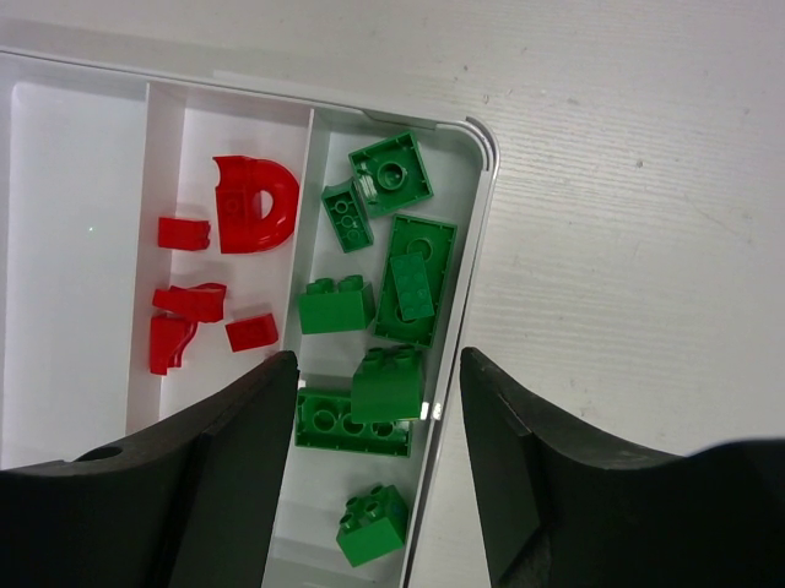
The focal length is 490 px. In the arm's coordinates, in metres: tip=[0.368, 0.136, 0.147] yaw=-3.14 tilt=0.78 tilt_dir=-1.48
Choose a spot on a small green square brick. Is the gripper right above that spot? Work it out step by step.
Small green square brick: at (388, 379)
Where the gripper would land: (400, 319)
Offset right in the image: about -0.005 m
Offset up in the image: about -0.026 m
Image right, in the arm's axes = (cos(yaw), sin(yaw)) = (cos(-3.14), sin(-3.14)) = (-1.000, -0.002)
Image up, in the arm's axes = (-sin(yaw), cos(yaw)) = (0.002, -1.000)
Move = offset right * image right + offset up * image up = -0.005 * (-1.000, -0.002) + (-0.026) * (0.002, -1.000) = (0.005, 0.026) m
Target = tip + move = (0.368, 0.136) + (0.005, 0.026) = (0.373, 0.162) m
Distance to move = sqrt(0.005^2 + 0.026^2) = 0.026 m
Lined up (within 0.02 m)? 0.026 >= 0.02, so no
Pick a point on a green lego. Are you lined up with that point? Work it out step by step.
Green lego: at (374, 521)
Where the gripper would land: (400, 319)
Offset right in the image: about -0.014 m
Offset up in the image: about -0.105 m
Image right, in the arm's axes = (cos(yaw), sin(yaw)) = (cos(-3.14), sin(-3.14)) = (-1.000, -0.002)
Image up, in the arm's axes = (-sin(yaw), cos(yaw)) = (0.002, -1.000)
Move = offset right * image right + offset up * image up = -0.014 * (-1.000, -0.002) + (-0.105) * (0.002, -1.000) = (0.014, 0.105) m
Target = tip + move = (0.368, 0.136) + (0.014, 0.105) = (0.382, 0.241) m
Distance to move = sqrt(0.014^2 + 0.105^2) = 0.106 m
Lined up (within 0.02 m)? 0.106 >= 0.02, so no
